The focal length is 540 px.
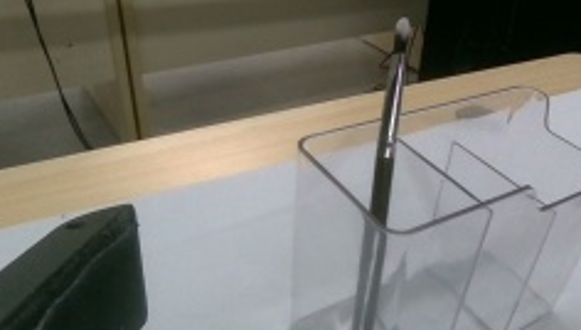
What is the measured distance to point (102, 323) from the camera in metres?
0.078

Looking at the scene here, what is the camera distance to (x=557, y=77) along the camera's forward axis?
56.1 centimetres

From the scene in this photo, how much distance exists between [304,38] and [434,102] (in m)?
1.202

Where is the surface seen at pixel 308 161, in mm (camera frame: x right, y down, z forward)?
(7, -1, 183)

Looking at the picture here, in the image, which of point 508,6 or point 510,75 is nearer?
point 510,75

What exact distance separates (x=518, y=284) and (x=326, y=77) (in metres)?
1.858

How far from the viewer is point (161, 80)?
189.9cm

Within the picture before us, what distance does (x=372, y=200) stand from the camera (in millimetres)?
209

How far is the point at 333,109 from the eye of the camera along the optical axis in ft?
1.572

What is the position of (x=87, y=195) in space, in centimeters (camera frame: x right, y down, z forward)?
(-13.4, 2.1, 36.3)

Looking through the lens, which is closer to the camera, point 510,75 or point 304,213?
point 304,213

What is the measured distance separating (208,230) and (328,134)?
128mm

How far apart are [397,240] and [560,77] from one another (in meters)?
0.496

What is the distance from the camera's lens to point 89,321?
0.075 metres

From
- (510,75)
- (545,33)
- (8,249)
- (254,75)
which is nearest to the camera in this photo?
(8,249)

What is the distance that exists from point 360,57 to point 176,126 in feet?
2.892

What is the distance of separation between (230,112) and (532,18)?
933mm

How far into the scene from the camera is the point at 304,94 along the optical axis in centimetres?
191.9

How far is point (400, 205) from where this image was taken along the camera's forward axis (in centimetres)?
22.1

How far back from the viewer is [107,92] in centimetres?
157.3

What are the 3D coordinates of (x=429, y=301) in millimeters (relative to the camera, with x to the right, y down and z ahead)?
(49, 48, 182)

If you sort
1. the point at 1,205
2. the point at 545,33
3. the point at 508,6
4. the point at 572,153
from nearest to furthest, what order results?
the point at 572,153 → the point at 1,205 → the point at 545,33 → the point at 508,6

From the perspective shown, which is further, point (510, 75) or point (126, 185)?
point (510, 75)
